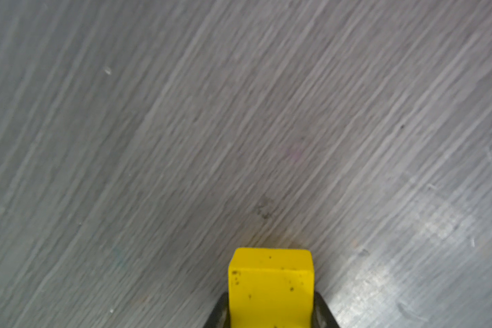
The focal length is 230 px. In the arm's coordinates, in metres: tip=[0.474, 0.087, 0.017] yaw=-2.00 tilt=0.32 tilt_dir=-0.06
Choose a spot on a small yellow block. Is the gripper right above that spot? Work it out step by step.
Small yellow block: at (270, 285)
Going straight down, the gripper lands at: (278, 302)
Error right in the image ≈ -0.001 m
Error up in the image ≈ 0.017 m
Image right, in the arm's axes = (cos(yaw), sin(yaw)) = (cos(-2.00), sin(-2.00)) = (-0.416, -0.909)
Image up, in the arm's axes = (-sin(yaw), cos(yaw)) = (0.909, -0.416)
Move = error right · image right + error up · image up = -0.001 · (-0.416, -0.909) + 0.017 · (0.909, -0.416) = (0.016, -0.006) m
Target = tip + move = (0.474, 0.087) + (0.016, -0.006) = (0.490, 0.081) m
Distance to move = √(0.016² + (-0.006)²) = 0.017 m
Lined up (within 0.02 m)? 0.017 < 0.02, so yes
